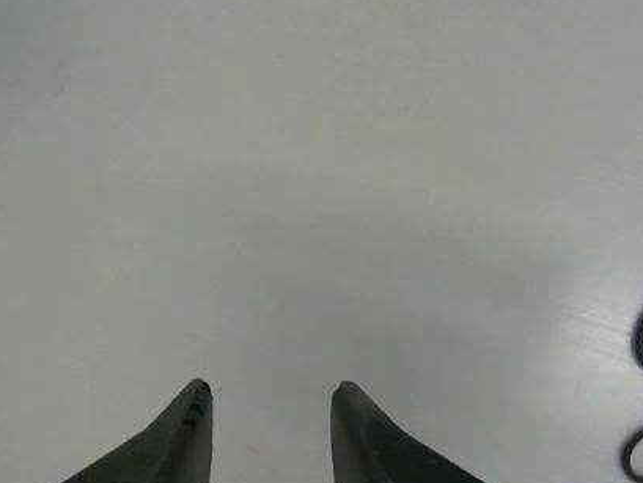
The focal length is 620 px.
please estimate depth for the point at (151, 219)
about 42.5 cm

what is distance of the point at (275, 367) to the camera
about 38.7 cm

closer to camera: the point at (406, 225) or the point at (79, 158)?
the point at (406, 225)

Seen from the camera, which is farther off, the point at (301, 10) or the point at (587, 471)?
the point at (301, 10)

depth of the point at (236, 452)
about 38.9 cm

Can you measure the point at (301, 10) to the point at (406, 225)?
about 15.4 cm

